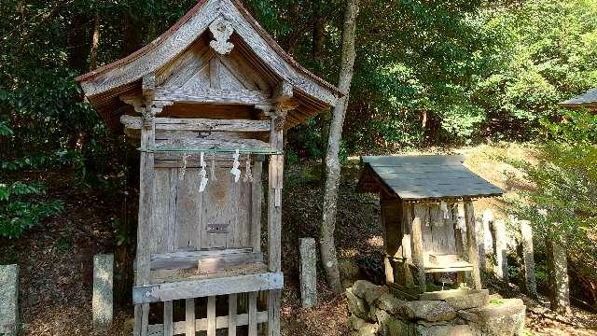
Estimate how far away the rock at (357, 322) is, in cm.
682.8
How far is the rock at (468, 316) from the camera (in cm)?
602.3
